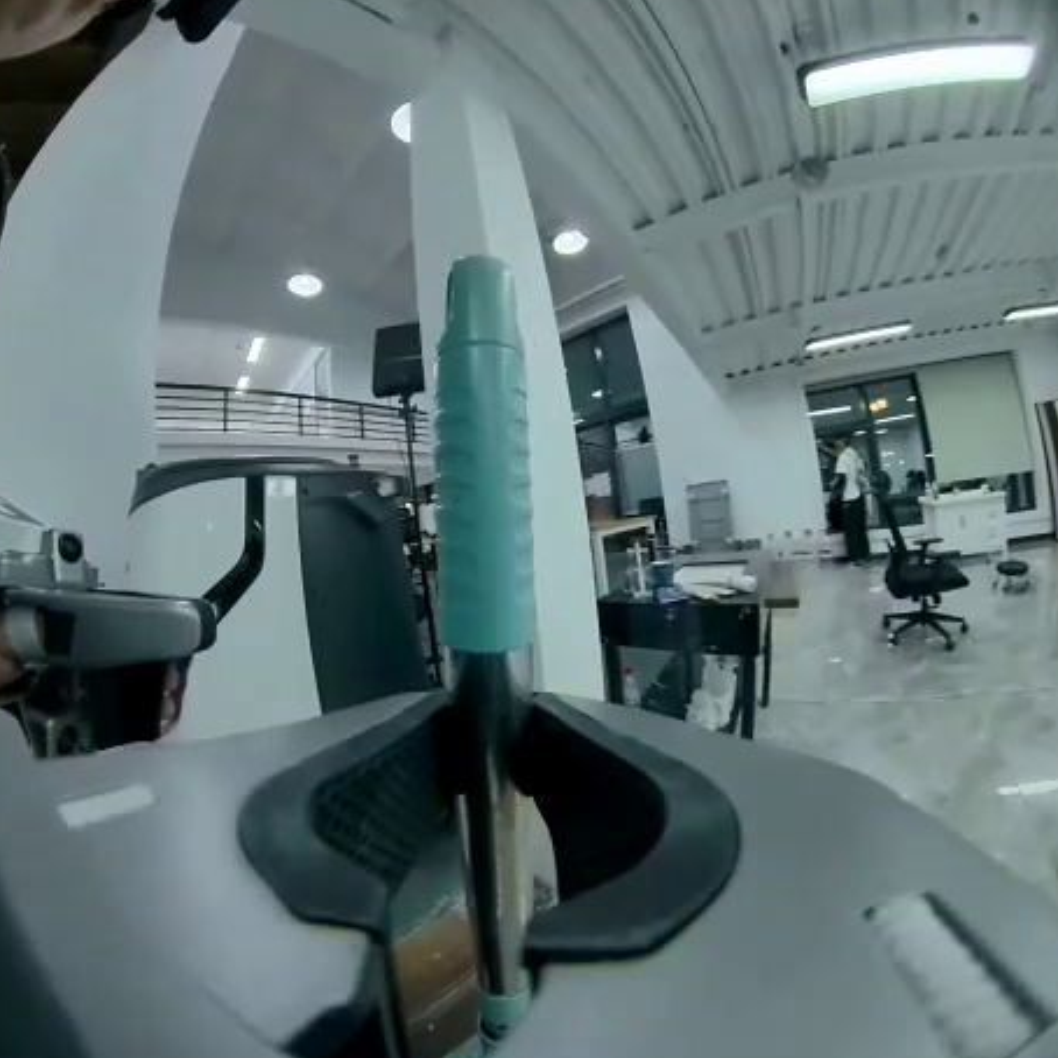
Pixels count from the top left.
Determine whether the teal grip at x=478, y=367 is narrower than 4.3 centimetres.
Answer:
yes
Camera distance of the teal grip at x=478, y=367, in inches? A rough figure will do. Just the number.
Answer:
3
